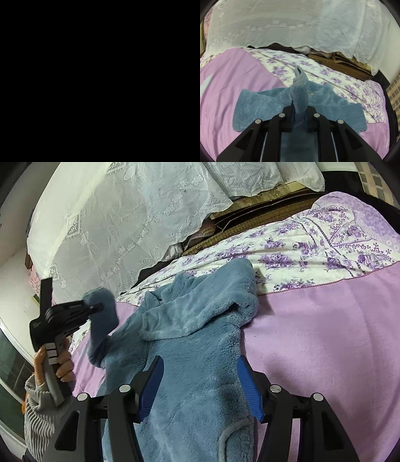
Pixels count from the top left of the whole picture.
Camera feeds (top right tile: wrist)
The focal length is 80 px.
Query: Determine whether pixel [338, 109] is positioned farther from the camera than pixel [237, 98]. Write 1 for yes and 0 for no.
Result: 1
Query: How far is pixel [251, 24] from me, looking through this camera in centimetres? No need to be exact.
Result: Approximately 36 centimeters
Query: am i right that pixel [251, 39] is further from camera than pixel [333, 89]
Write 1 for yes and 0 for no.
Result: 1
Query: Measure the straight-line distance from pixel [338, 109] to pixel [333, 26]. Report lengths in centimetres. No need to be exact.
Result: Approximately 45 centimeters
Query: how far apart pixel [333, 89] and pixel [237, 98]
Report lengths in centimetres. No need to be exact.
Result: Approximately 39 centimeters
